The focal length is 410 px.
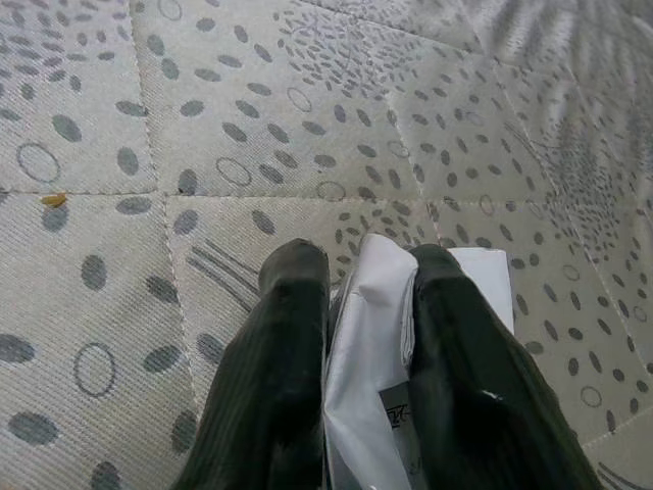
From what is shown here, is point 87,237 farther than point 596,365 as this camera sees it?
No

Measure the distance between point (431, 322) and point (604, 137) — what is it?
300 millimetres

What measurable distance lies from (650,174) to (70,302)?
0.372m

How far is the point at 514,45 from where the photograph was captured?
0.927 feet

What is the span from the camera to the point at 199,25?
0.149 meters

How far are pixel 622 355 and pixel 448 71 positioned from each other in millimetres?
162

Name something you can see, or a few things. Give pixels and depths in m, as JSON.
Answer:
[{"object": "white paper packet", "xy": [367, 357], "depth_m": 0.076}]

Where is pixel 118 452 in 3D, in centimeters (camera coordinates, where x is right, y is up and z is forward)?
(-4.2, -4.4, 8.6)

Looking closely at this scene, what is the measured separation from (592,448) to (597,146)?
0.680 ft

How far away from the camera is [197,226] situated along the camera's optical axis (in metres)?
0.115

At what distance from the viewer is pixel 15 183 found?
0.099 metres

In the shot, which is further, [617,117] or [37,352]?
[617,117]

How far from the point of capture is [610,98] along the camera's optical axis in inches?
13.18

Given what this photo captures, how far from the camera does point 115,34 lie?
13.1cm

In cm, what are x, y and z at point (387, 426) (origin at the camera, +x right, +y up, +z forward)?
(1.1, -3.2, 7.3)

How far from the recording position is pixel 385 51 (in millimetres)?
200

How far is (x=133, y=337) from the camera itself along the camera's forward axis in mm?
96

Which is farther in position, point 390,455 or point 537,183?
point 537,183
